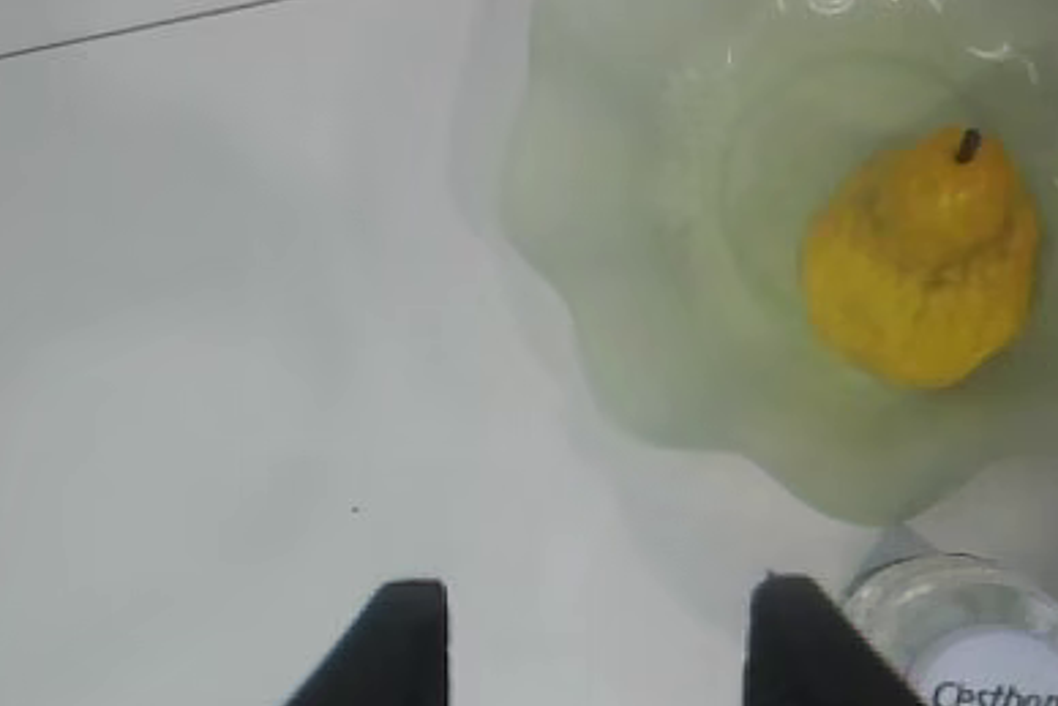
How wide is the pear, for grasping purposes, in centimeters?
7.2 centimetres

Find the distance between the pear and the camera. (in centimeters)
36.3 centimetres

What's the range from the camera to the bottle cap, in centimeters?
23.7 centimetres

